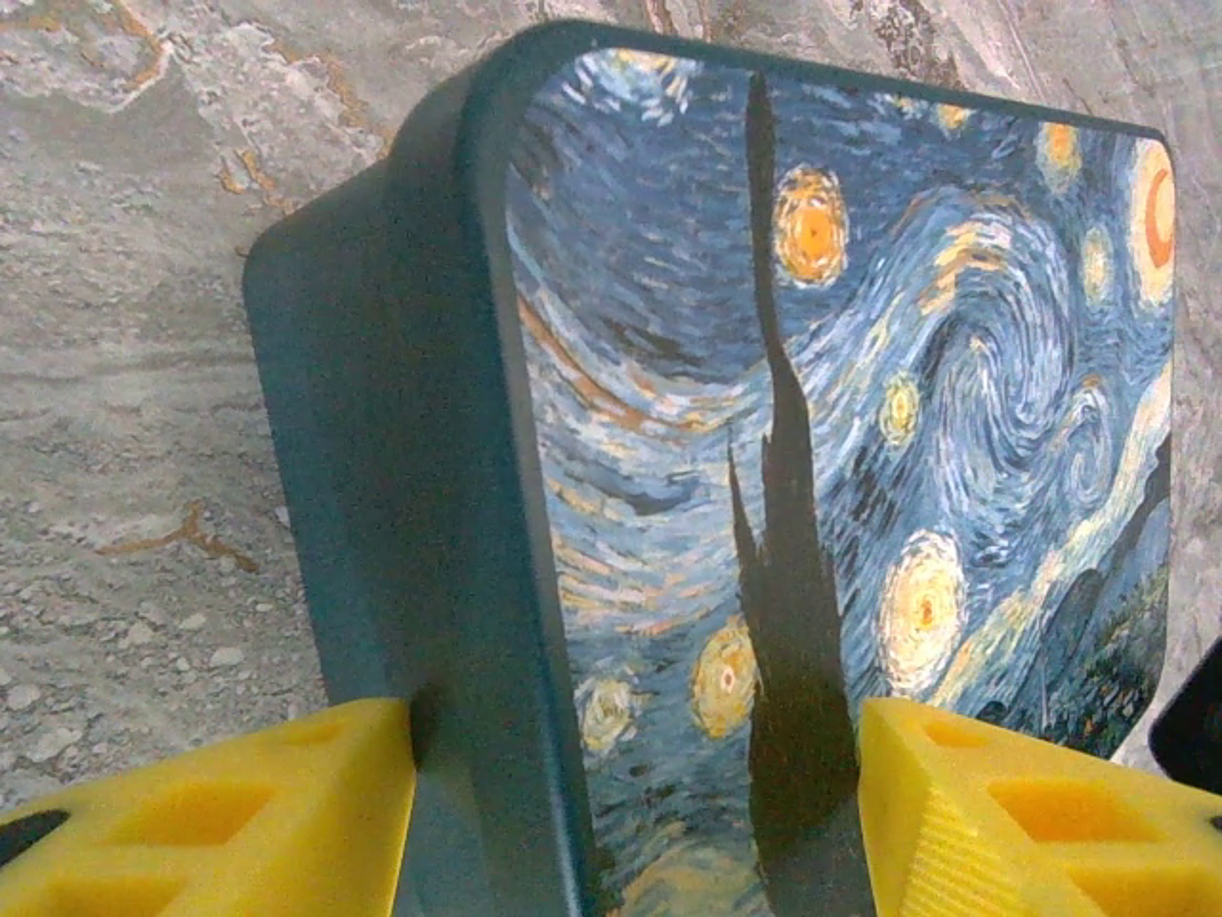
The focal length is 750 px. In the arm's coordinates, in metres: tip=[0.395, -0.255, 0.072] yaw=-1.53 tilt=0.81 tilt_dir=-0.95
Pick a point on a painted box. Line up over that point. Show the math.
Painted box: pixel (841, 438)
Going straight down, the gripper lands at: (630, 741)
Error right in the image: about 0.015 m
Error up in the image: about 0.038 m
Image right, in the arm's axes = (cos(yaw), sin(yaw)) = (cos(-1.53), sin(-1.53)) = (0.041, -0.999)
Image up, in the arm's axes = (-sin(yaw), cos(yaw)) = (0.999, 0.041)
Move = error right * image right + error up * image up = 0.015 * (0.041, -0.999) + 0.038 * (0.999, 0.041) = (0.039, -0.013) m
Goal = tip + move = (0.395, -0.255) + (0.039, -0.013) = (0.434, -0.268) m
Distance to move = sqrt(0.039^2 + (-0.013)^2) = 0.041 m
Lined up to begin with (within 0.02 m)? 0.041 >= 0.02, so no
